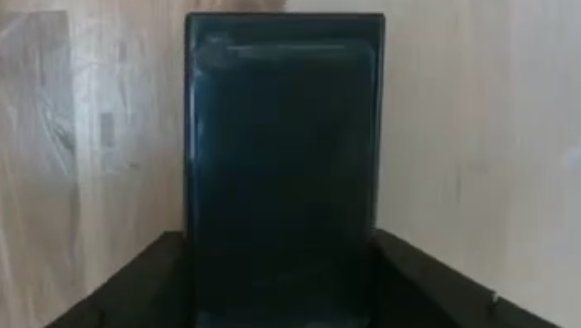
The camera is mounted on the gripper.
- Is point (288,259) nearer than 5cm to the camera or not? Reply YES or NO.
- NO.
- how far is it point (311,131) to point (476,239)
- Around 4.4cm.
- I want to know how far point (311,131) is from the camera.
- Around 9.3cm.
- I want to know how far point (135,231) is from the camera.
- Around 10.5cm.
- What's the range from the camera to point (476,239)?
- Around 11.2cm.
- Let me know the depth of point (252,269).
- Around 9.4cm.
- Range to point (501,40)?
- Around 10.7cm.
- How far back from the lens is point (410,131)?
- Around 10.8cm.
